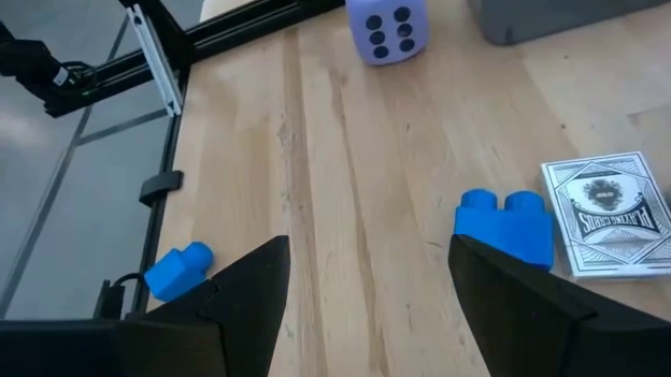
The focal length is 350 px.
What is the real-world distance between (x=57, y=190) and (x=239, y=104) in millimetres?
2054

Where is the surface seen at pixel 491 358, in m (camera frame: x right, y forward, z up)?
(0.037, 0.082, -0.040)

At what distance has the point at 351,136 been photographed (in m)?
0.372

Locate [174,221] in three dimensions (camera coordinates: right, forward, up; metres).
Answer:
(-0.182, 0.392, -0.038)

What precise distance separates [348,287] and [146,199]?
0.284 meters

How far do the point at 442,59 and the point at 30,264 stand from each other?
2136mm

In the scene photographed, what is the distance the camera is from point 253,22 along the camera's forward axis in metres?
0.526

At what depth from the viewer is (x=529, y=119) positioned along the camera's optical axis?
314 millimetres

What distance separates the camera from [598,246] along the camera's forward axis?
0.231 meters

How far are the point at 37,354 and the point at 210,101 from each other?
496 millimetres

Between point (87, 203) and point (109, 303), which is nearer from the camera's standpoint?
point (109, 303)

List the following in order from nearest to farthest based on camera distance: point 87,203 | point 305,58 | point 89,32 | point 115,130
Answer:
point 305,58, point 87,203, point 115,130, point 89,32

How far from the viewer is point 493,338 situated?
0.266ft

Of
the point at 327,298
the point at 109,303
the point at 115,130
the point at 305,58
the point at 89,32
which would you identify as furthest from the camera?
the point at 89,32

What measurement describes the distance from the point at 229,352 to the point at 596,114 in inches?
13.79

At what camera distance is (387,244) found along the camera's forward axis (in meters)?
0.298

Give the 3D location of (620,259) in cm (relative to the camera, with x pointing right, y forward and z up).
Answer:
(18.4, 22.3, -4.6)

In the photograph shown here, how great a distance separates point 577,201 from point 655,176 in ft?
0.219

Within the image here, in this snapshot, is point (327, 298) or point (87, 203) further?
point (87, 203)

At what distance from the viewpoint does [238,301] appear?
65 millimetres

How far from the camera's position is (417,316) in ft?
0.860

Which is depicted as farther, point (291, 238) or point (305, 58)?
point (305, 58)

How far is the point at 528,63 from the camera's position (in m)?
0.346
